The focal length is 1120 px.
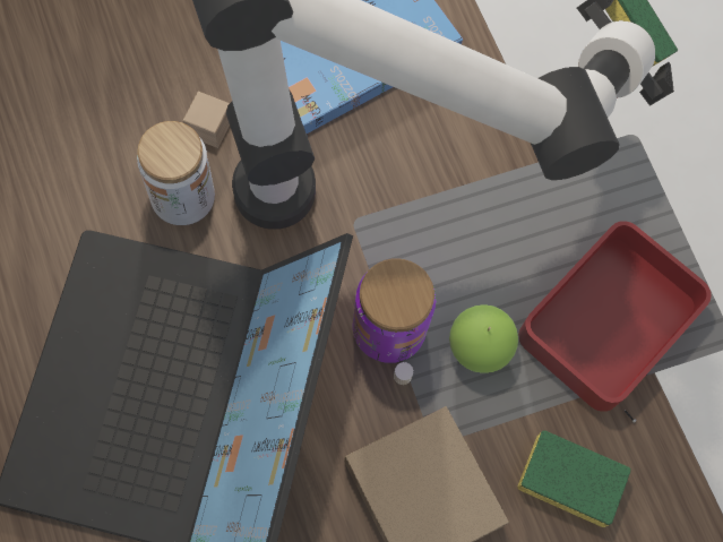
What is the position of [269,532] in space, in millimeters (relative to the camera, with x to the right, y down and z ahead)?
(-88, 252, 1075)

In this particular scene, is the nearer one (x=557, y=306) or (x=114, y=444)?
(x=114, y=444)

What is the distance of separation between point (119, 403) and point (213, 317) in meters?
0.15

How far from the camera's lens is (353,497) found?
1.28 meters

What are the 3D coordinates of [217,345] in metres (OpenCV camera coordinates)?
(-0.170, 0.088, 1.318)

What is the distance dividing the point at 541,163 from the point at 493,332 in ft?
0.79

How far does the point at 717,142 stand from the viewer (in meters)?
2.29

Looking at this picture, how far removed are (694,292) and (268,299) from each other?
1.670 feet

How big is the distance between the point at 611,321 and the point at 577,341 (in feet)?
0.16

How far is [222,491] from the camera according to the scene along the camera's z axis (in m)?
1.21

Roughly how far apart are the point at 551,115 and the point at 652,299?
14.92 inches

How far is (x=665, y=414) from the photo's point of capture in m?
1.33

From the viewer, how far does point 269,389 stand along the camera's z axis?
119.9 cm

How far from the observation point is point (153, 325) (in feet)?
4.34

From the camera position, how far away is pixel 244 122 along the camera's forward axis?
45.68 inches

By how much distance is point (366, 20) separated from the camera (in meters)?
0.98

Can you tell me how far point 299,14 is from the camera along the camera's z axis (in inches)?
37.61

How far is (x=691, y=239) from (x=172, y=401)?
1286mm

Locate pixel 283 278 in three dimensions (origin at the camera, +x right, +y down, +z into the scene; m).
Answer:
(-0.090, 0.009, 1.281)
